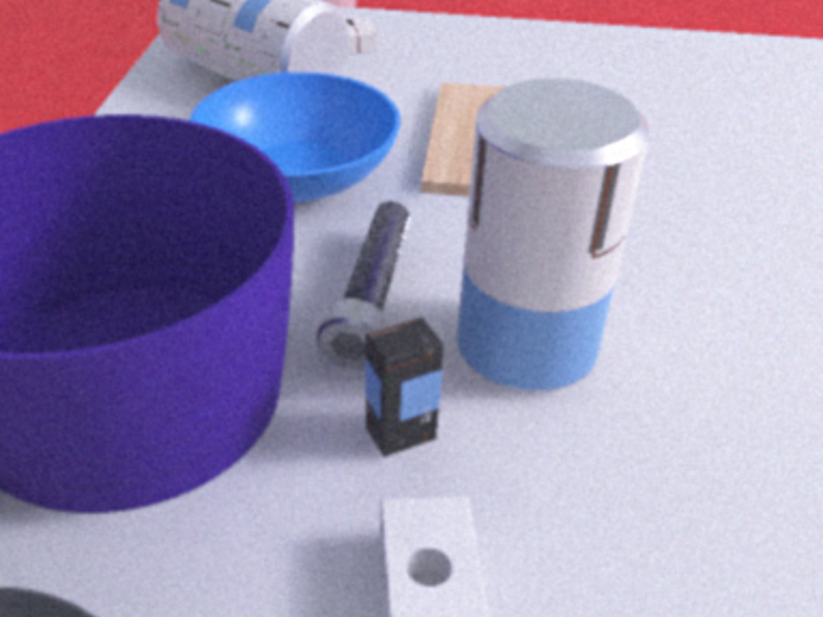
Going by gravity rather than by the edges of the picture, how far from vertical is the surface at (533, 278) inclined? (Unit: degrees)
Roughly 0 deg.

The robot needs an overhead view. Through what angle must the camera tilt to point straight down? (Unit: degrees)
Roughly 51 deg.

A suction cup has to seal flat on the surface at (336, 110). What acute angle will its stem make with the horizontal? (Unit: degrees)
Roughly 37 deg.

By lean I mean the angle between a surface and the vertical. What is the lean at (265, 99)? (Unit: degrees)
Roughly 30 deg.

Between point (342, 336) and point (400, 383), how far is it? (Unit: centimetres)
Roughly 7 cm.

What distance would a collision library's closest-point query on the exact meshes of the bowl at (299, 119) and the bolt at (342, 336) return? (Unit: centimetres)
Roughly 2 cm.

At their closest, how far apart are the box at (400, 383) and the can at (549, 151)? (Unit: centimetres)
Roughly 3 cm.

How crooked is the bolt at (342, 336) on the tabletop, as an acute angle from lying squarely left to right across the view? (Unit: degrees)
Roughly 80 deg.

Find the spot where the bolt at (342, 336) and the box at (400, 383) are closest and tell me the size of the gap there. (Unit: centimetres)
Roughly 3 cm.

